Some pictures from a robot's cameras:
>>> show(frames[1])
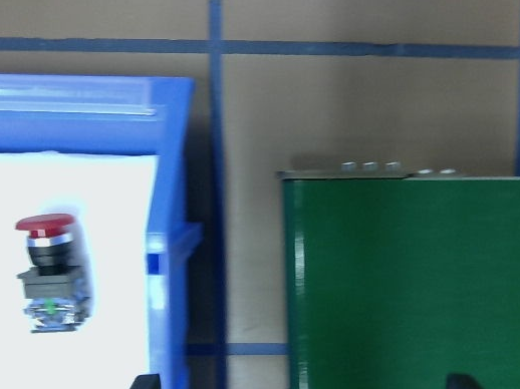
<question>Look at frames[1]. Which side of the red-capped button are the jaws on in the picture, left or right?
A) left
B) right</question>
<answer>B</answer>
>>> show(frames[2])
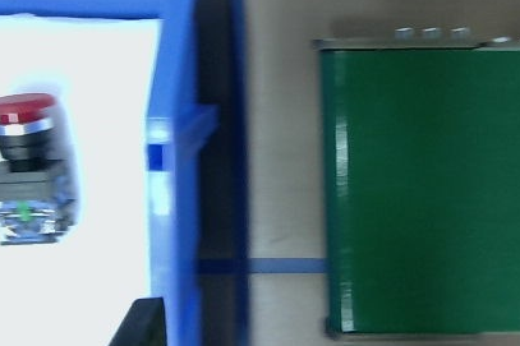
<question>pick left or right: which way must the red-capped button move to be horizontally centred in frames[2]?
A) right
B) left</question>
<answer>A</answer>
